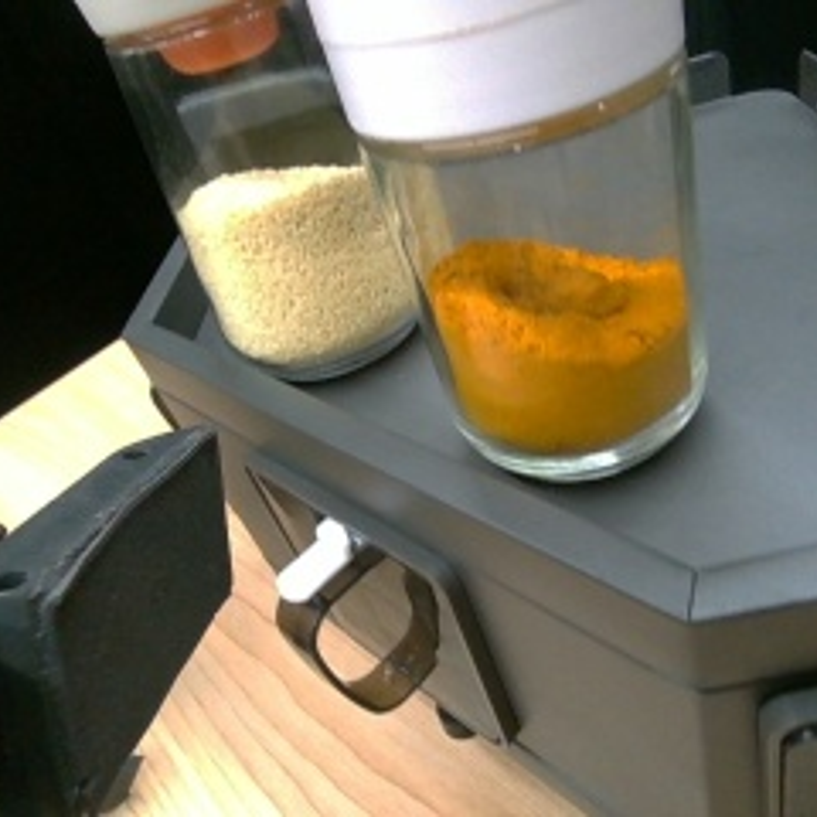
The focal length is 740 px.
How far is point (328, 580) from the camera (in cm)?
18.3
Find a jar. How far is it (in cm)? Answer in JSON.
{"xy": [519, 100], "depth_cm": 11.4}
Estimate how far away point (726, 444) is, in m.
0.167
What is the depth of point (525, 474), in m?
0.164
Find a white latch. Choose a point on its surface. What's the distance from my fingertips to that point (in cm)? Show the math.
Where the fingertips would meet: at (537, 451), depth ~ 11.2 cm
White latch: at (318, 566), depth ~ 18.5 cm
Ahead = object depth - fingertip depth = 18.5 - 11.2 = 7.3 cm
Right of the fingertips ~ -4.9 cm
Down from the fingertips ~ 3.3 cm
Total distance = sqrt(ahead**2 + right**2 + down**2) = sqrt(7.3**2 + (-4.9)**2 + 3.3**2) = 9.4 cm
